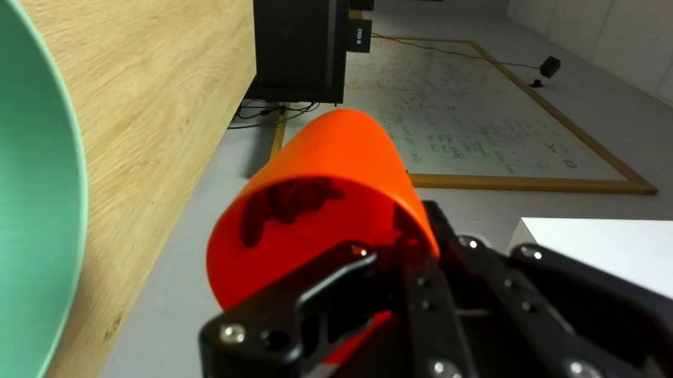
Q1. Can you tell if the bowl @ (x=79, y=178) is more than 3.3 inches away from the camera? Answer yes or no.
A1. Yes.

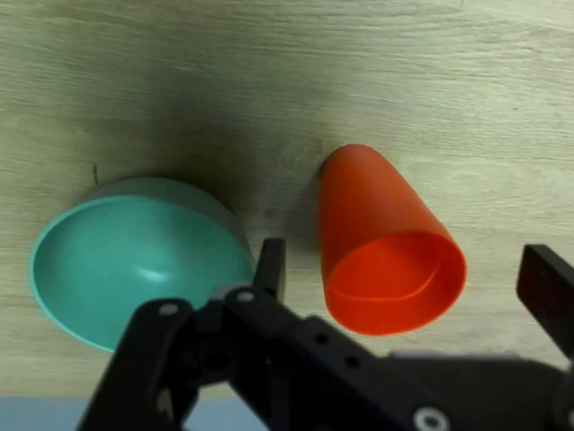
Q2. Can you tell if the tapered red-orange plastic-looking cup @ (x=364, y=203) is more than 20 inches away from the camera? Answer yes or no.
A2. No.

